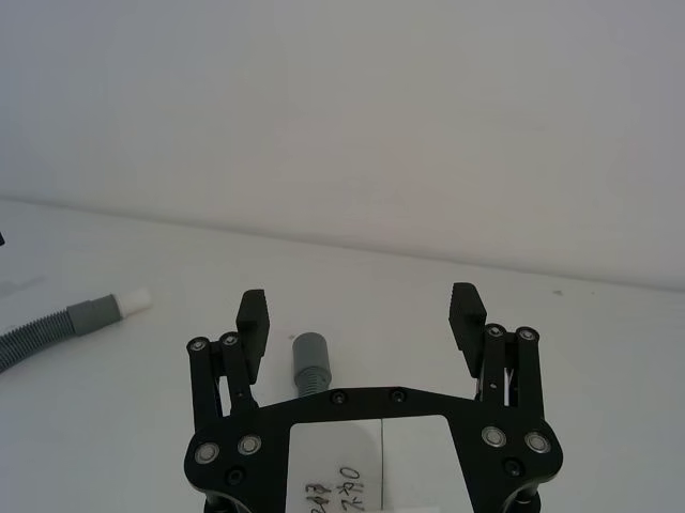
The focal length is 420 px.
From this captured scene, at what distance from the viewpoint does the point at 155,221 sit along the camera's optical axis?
55.1cm

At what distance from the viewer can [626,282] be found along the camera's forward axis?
1.473 feet

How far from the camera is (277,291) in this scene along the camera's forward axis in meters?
0.45

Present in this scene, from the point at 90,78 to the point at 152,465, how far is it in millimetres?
420

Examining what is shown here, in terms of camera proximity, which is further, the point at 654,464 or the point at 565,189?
the point at 565,189

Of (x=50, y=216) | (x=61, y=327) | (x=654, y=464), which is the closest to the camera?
(x=654, y=464)

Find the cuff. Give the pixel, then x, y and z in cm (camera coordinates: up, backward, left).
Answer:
(310, 362), at (-7.5, -29.6, 2.4)

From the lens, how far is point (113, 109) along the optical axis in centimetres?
48.5

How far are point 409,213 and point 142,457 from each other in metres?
0.33

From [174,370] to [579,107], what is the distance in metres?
0.42

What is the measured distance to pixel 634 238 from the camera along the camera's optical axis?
424 millimetres

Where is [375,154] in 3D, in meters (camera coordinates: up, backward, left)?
(0.107, -0.441, -0.032)

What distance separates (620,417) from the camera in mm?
298

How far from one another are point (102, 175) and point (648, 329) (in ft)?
2.09

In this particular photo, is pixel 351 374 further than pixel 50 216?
No

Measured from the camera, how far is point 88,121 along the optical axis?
498mm

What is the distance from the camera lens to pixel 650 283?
1.465 ft

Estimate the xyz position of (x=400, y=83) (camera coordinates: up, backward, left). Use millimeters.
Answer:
(163, -396, -53)
